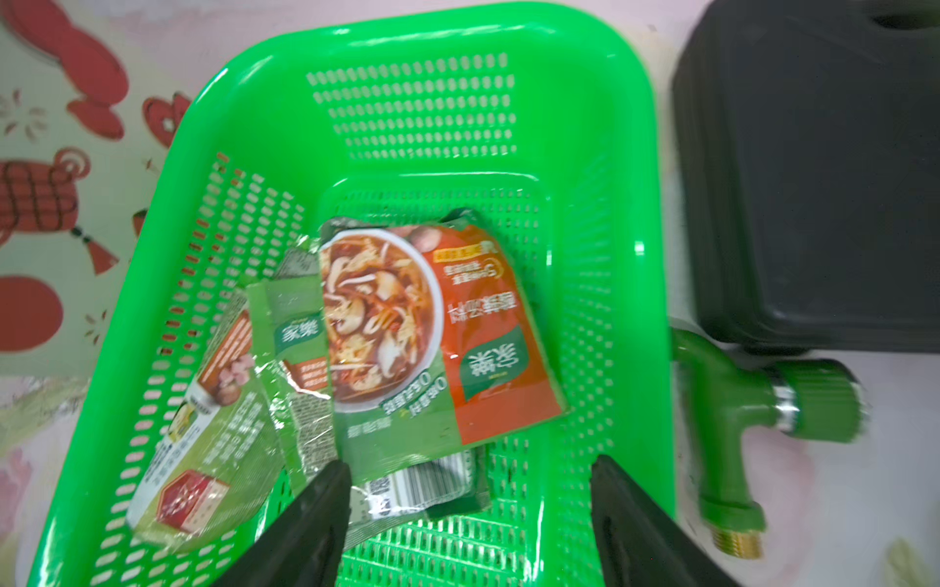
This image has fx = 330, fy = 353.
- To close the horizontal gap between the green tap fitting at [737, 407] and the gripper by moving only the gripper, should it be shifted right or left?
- right
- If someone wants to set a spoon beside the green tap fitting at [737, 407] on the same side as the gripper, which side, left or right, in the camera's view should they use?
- left
